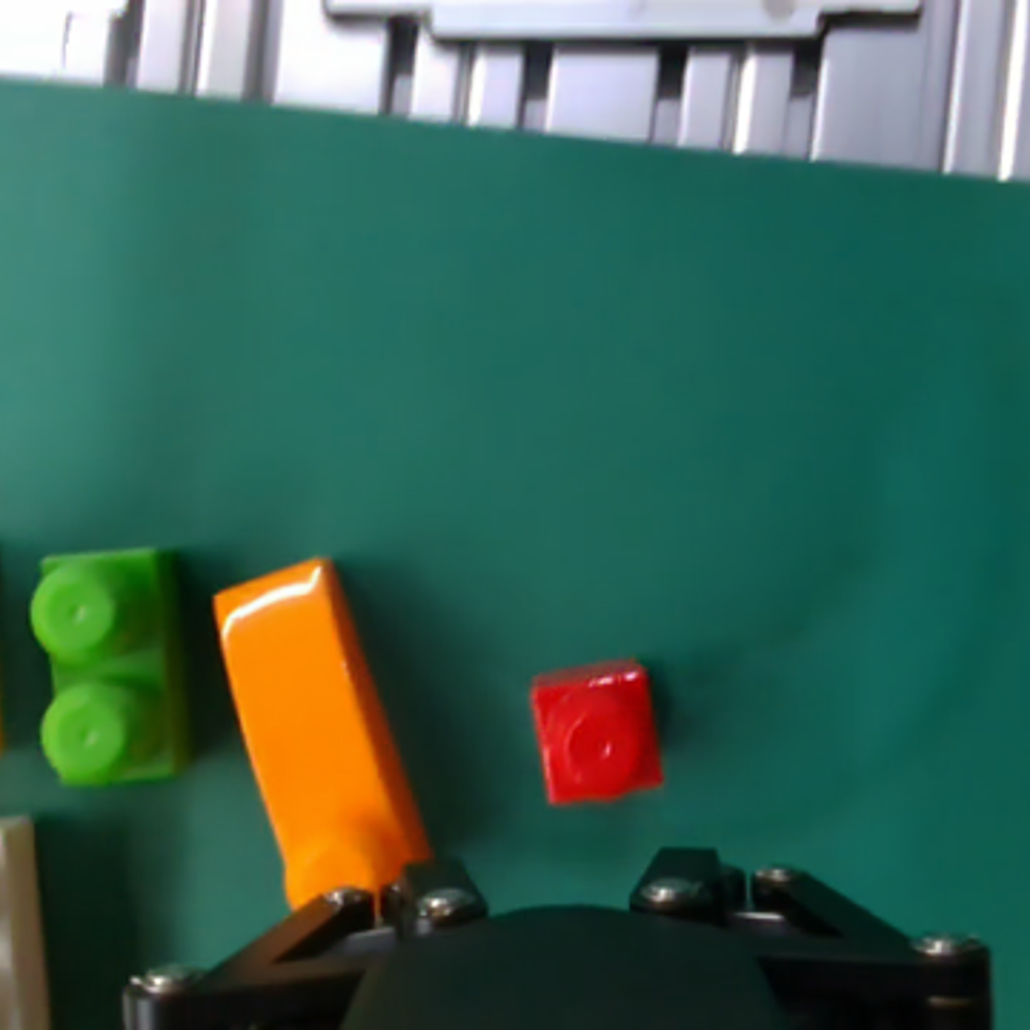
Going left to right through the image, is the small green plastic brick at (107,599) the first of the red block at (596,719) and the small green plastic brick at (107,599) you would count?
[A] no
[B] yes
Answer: [B] yes
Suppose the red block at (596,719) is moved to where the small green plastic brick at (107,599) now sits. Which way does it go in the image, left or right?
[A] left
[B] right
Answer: [A] left
